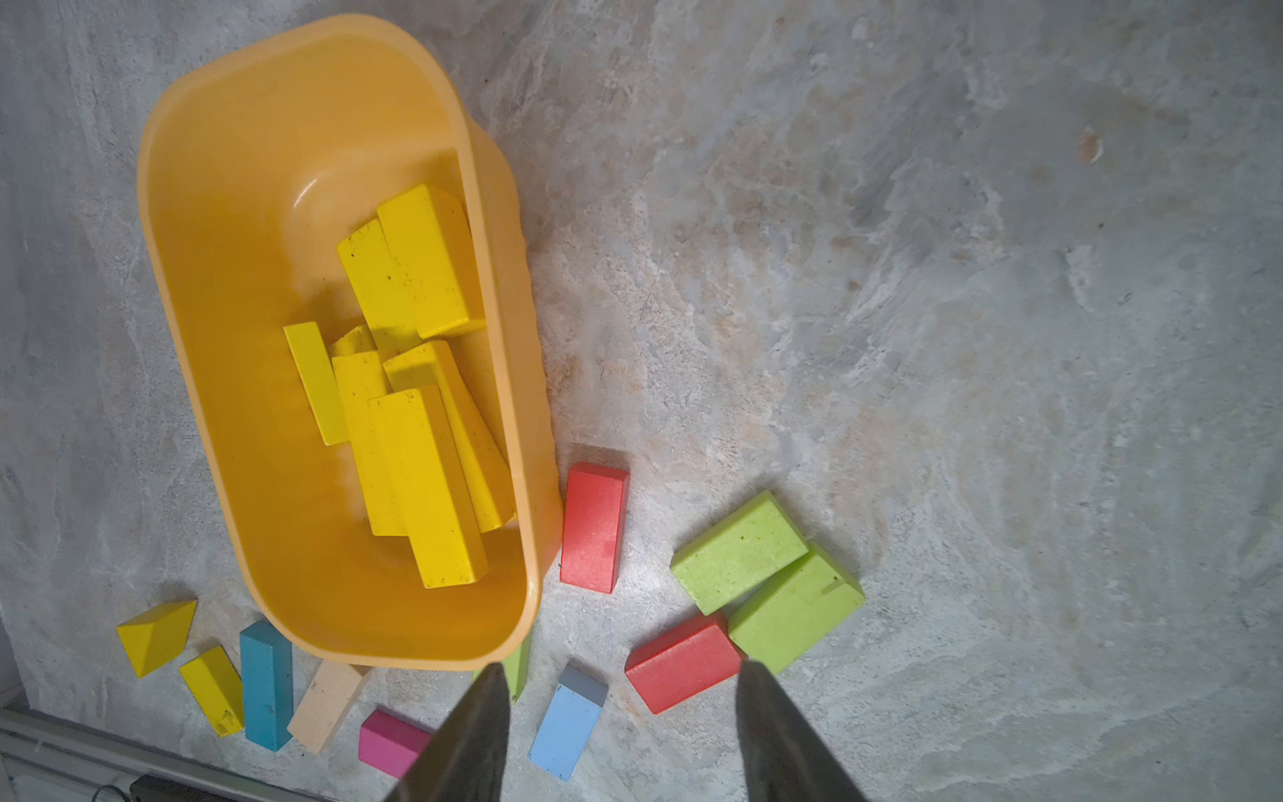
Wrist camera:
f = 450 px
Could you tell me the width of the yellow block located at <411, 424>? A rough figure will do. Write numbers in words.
Three centimetres.
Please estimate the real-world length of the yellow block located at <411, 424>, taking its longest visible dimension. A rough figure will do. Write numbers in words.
Nine centimetres.
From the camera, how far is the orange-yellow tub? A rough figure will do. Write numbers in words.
Twenty-one centimetres.
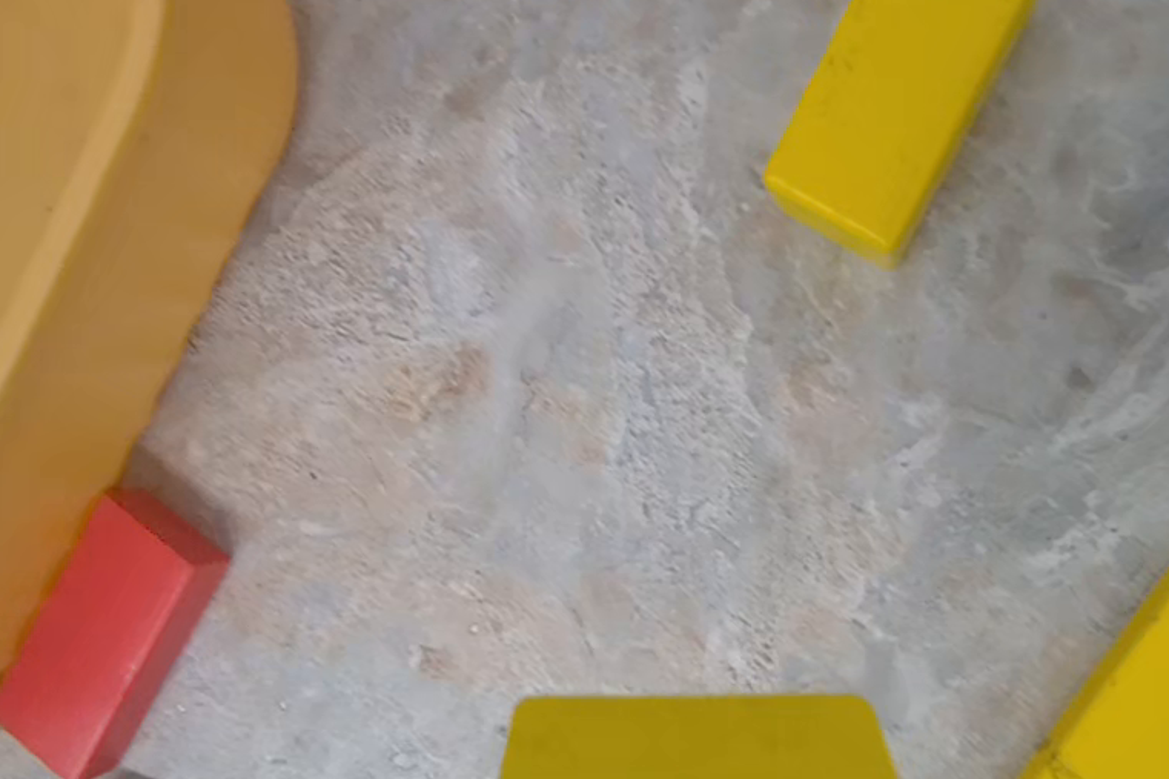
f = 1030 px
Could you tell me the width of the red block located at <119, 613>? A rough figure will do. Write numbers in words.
Three centimetres.
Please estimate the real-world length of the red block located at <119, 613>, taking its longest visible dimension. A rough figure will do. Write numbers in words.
Six centimetres.
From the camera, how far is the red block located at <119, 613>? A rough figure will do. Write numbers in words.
Twenty-four centimetres.
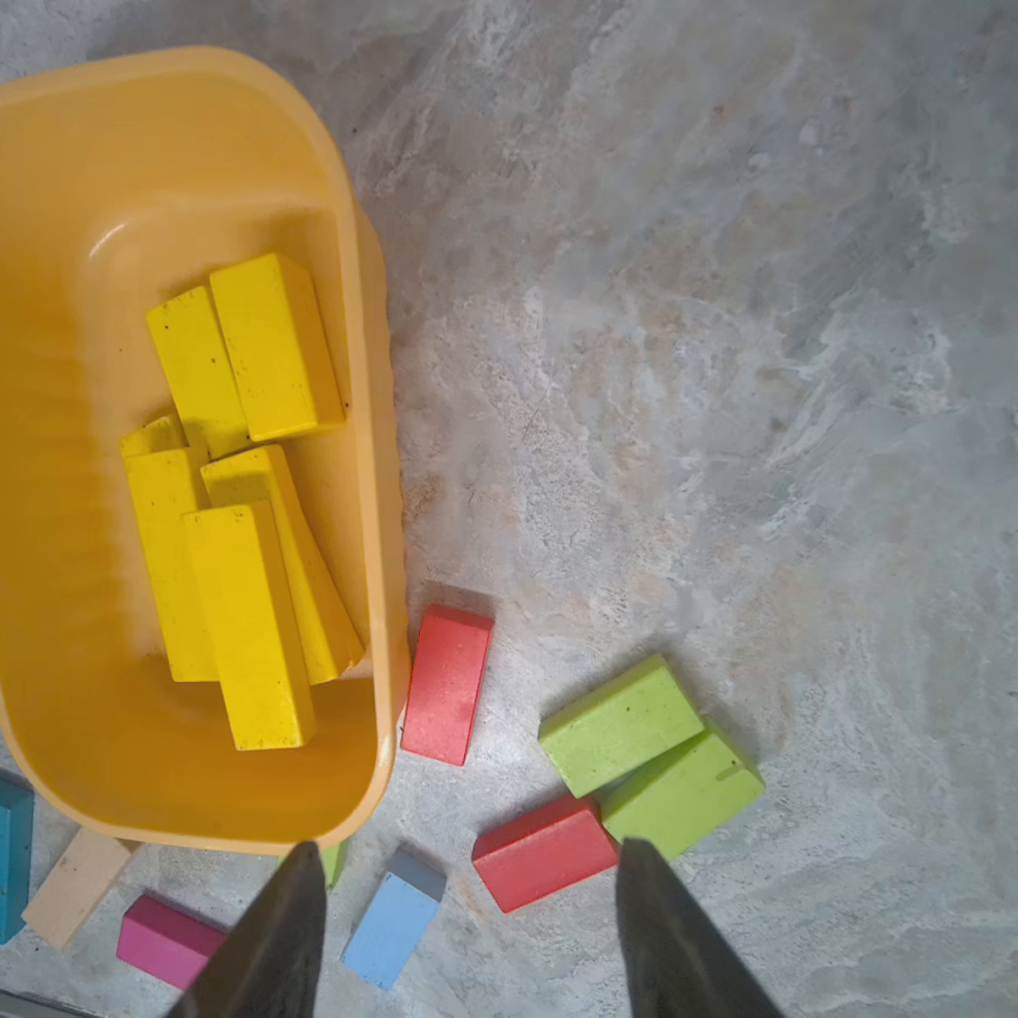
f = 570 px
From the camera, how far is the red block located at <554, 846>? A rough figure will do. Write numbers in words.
Twenty-five centimetres.
